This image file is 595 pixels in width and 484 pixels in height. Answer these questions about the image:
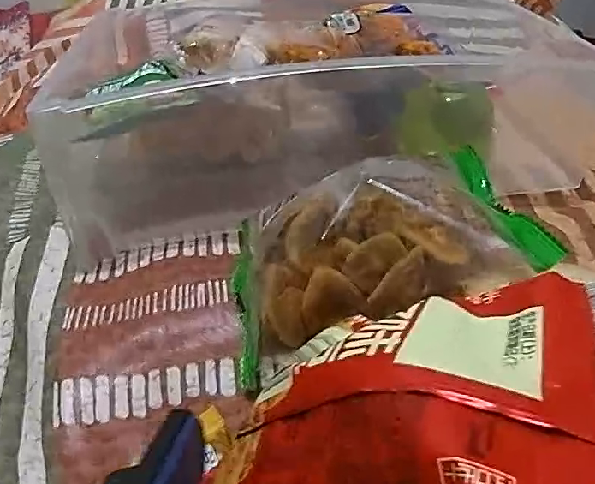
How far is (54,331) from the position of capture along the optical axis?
18.8 cm

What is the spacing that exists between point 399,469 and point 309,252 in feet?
0.316

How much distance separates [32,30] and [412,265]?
3.150ft

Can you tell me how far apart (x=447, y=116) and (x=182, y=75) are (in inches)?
4.27

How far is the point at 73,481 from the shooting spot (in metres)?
0.145

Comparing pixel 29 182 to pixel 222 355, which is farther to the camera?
pixel 29 182

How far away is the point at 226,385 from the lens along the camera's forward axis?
0.167 metres

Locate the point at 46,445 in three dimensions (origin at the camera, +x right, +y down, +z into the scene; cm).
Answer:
(-8.7, 6.7, 15.5)

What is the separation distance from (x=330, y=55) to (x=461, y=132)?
0.068 metres

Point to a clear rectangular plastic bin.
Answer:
(318, 107)

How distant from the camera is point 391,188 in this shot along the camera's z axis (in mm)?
167

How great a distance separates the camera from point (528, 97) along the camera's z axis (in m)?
0.209

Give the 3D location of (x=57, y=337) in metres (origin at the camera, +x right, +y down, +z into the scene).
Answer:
(-0.093, 0.035, 0.186)

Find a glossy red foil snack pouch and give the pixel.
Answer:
[429,433]

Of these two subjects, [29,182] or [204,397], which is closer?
[204,397]

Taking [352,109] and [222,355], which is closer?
[222,355]

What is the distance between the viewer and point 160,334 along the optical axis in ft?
0.605

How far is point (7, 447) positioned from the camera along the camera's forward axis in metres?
0.156

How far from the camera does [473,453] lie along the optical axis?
0.246ft
